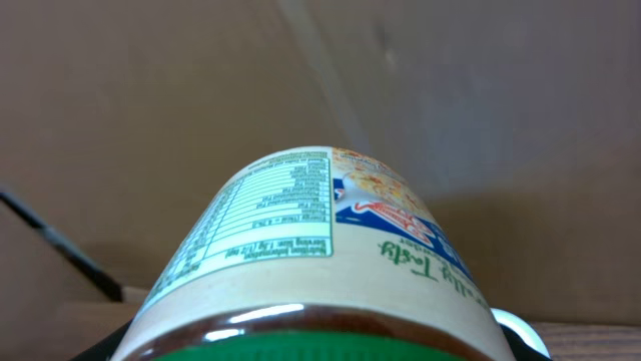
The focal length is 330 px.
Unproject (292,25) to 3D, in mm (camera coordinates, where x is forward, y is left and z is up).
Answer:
(176, 14, 83)

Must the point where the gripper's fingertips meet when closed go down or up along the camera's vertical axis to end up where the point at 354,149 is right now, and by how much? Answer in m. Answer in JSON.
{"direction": "up", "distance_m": 0.054}

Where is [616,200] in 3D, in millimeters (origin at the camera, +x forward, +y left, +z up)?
(172, -159, -11)

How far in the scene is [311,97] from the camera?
0.199 m

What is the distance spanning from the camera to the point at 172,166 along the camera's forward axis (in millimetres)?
299

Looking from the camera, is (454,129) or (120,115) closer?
(454,129)

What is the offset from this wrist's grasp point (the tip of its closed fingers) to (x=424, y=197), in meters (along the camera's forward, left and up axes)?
(0.118, -0.070, 0.023)

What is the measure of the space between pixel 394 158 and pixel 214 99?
0.130m

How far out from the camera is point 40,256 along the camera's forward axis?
2.296 feet

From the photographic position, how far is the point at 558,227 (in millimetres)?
192

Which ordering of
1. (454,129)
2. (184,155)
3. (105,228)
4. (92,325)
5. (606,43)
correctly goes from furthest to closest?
(92,325) → (105,228) → (184,155) → (454,129) → (606,43)

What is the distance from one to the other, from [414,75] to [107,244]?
0.506 metres

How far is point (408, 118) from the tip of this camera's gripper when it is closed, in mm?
125

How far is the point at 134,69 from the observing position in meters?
0.241

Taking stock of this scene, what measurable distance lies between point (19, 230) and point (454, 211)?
85.6 centimetres

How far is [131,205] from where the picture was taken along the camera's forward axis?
379 mm

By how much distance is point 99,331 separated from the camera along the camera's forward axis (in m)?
0.501

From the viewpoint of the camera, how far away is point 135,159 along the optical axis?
0.317 m

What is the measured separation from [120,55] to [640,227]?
347mm

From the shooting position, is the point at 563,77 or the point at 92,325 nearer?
the point at 563,77

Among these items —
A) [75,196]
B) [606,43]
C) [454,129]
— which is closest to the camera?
[606,43]

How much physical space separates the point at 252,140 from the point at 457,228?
15.6cm

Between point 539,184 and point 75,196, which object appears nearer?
point 539,184

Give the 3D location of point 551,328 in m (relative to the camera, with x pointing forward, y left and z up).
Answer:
(0.228, -0.165, -0.106)

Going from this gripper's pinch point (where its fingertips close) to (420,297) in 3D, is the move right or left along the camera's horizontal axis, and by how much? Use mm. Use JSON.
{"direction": "right", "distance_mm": 17}

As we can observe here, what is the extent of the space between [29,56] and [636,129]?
0.429 m

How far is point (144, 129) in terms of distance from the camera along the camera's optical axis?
281 mm
